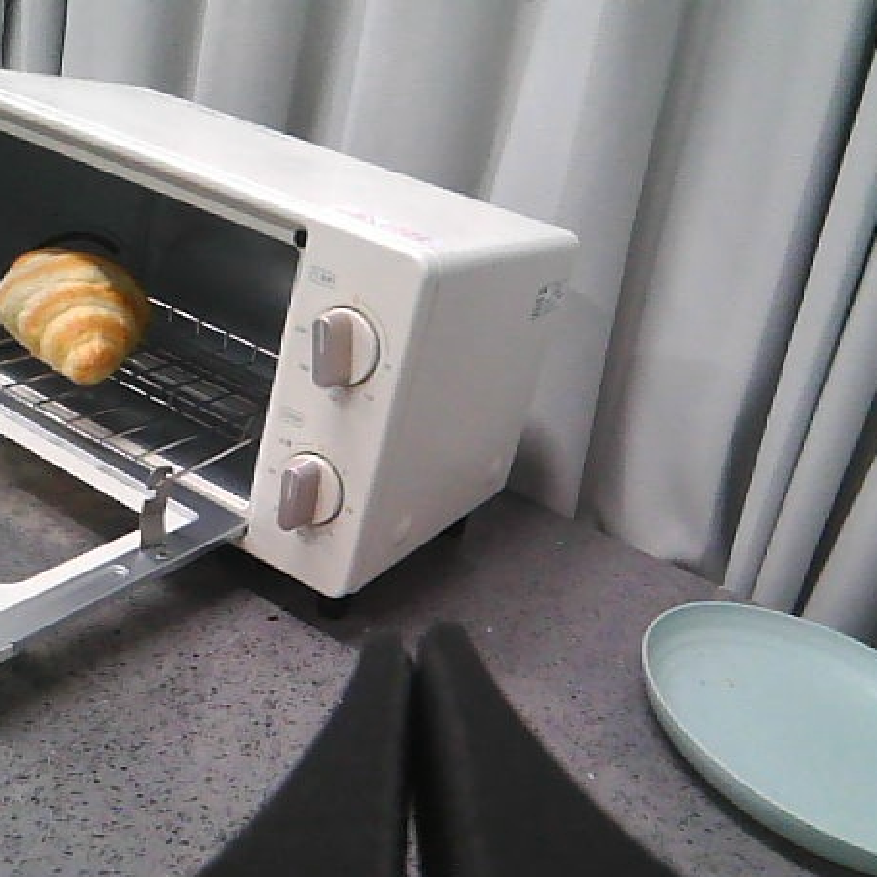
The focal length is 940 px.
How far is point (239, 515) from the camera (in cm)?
49.7
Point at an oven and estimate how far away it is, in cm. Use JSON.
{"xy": [317, 405], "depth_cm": 45.5}
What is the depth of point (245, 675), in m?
0.445
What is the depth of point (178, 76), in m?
0.818
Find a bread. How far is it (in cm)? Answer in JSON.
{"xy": [72, 307], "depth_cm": 51.3}
